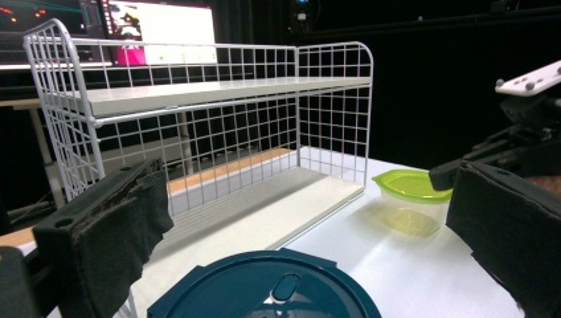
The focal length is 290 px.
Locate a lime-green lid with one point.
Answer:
(412, 199)

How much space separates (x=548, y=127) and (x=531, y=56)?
87.8 cm

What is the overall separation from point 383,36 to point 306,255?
4.080ft

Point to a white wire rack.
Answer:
(199, 93)

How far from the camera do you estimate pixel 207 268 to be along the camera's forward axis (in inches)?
8.88

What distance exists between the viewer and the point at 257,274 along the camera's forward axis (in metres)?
0.22

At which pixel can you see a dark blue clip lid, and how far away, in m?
[265, 289], 0.205 m

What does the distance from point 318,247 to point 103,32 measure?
1768mm

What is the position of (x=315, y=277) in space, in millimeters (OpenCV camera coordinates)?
(26, 88, 214)

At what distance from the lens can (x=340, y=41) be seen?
1.40m

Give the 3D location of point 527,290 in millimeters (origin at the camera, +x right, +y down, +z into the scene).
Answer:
(58, 31, 67)

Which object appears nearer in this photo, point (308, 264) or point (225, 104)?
point (308, 264)

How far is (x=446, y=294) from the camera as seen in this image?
28.6 centimetres

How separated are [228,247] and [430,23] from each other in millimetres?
1163

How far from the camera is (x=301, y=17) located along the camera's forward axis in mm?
1605

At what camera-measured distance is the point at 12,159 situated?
1580 millimetres

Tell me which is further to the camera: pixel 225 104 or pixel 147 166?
pixel 225 104

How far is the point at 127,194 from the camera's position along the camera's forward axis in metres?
0.07

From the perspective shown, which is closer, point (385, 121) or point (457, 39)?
point (457, 39)

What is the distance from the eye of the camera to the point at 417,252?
0.35 m
